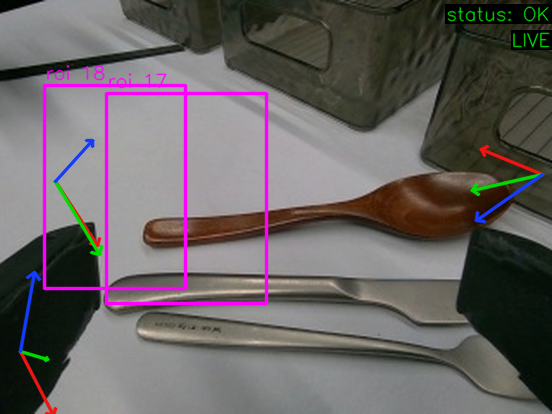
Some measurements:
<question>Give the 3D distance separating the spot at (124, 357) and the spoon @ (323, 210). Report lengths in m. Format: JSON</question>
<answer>{"estimate_m": 0.114}</answer>
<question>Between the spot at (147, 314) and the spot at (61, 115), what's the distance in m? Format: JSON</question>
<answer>{"estimate_m": 0.204}</answer>
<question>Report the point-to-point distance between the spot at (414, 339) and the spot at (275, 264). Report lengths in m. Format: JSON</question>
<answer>{"estimate_m": 0.067}</answer>
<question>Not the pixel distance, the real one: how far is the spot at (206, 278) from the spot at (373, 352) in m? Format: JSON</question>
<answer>{"estimate_m": 0.078}</answer>
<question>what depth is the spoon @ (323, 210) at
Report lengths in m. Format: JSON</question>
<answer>{"estimate_m": 0.193}</answer>
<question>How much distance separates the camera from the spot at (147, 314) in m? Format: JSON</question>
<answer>{"estimate_m": 0.163}</answer>
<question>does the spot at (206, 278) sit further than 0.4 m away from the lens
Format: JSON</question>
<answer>{"estimate": false}</answer>
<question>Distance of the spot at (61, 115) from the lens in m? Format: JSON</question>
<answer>{"estimate_m": 0.281}</answer>
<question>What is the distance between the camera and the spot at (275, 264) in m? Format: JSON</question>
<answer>{"estimate_m": 0.183}</answer>
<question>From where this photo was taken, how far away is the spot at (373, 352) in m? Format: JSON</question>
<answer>{"estimate_m": 0.153}</answer>
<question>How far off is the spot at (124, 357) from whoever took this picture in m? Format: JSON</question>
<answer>{"estimate_m": 0.153}</answer>
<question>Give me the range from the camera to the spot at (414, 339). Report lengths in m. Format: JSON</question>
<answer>{"estimate_m": 0.158}</answer>
